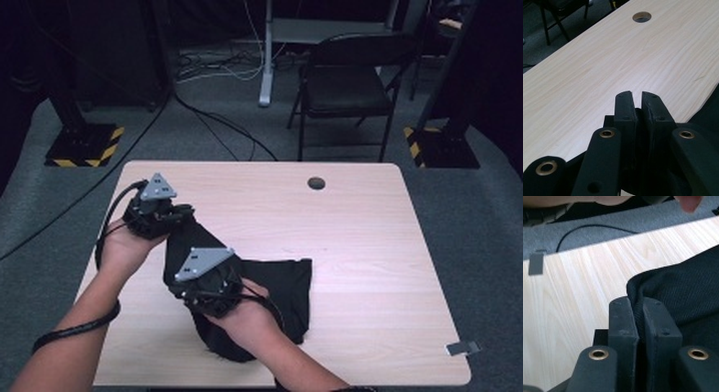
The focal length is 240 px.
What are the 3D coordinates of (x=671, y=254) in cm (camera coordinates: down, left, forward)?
(-6.4, -8.1, 39.6)

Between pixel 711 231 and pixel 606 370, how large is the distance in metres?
0.432

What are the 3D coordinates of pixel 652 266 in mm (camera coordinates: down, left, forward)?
(-44, -49, 379)

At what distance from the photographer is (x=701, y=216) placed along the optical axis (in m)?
1.506

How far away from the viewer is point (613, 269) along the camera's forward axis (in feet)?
1.215

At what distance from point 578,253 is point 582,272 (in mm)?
42

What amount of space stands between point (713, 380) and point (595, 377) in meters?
0.030

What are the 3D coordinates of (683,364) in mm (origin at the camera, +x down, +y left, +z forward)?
(20, -18, 68)

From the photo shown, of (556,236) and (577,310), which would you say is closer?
(577,310)

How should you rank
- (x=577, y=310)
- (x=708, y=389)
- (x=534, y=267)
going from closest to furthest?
(x=708, y=389) < (x=577, y=310) < (x=534, y=267)

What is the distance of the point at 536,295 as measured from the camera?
0.331 m

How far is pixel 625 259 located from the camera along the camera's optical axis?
0.384 meters

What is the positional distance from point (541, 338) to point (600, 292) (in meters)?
0.103

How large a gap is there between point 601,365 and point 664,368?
2.4 cm

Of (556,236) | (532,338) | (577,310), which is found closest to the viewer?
(532,338)

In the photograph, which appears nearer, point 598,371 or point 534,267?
point 598,371

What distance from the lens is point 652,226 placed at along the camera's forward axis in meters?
1.402

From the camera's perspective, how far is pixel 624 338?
0.264ft

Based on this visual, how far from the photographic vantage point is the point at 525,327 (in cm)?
29.8

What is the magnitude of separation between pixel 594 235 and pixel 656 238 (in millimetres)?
991

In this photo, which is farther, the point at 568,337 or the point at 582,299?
the point at 582,299

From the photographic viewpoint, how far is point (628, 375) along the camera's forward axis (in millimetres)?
81

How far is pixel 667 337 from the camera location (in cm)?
7.8
